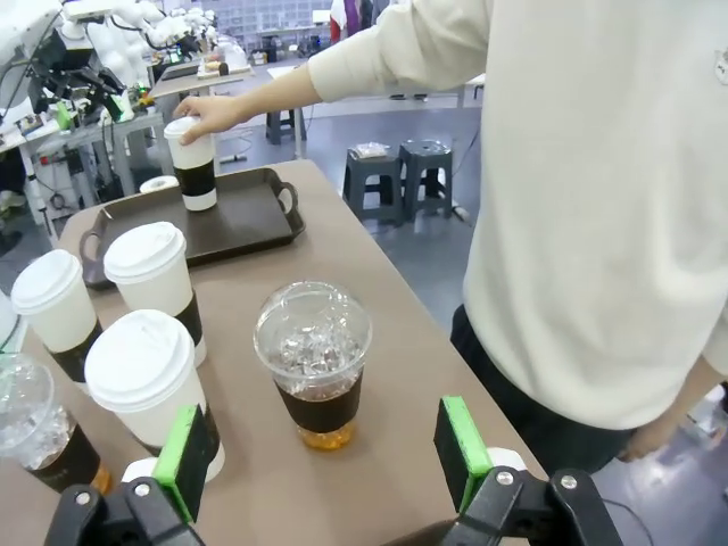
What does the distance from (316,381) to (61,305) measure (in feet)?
0.890

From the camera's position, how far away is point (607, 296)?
0.336 meters

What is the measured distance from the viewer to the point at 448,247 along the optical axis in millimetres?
2269

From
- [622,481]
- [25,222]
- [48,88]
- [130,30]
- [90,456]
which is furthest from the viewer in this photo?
[25,222]

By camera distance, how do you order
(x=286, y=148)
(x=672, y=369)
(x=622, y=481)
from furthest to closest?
1. (x=286, y=148)
2. (x=622, y=481)
3. (x=672, y=369)

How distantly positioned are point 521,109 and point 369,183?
219.3 cm

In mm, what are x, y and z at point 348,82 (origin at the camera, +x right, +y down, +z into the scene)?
(-23, -288, 543)

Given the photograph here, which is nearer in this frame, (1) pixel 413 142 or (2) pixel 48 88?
(2) pixel 48 88

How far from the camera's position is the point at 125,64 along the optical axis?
1.863 metres

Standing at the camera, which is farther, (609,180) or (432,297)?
(432,297)

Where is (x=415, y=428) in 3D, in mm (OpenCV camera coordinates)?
(52, 148, 404)

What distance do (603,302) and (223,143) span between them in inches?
152.88

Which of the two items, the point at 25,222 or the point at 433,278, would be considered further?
the point at 25,222

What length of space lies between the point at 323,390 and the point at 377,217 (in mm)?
2202

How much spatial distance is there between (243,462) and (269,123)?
3643 mm

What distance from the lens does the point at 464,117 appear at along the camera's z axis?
165.42 inches

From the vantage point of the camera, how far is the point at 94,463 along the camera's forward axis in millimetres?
300

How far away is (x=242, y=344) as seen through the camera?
1.622ft

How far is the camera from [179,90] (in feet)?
5.945

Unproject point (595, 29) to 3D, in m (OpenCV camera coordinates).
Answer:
(0.188, -0.207, 0.252)

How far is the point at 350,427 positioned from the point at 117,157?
2.317m

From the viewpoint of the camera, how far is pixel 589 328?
1.193 feet

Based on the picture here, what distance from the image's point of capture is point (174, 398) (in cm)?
26.3
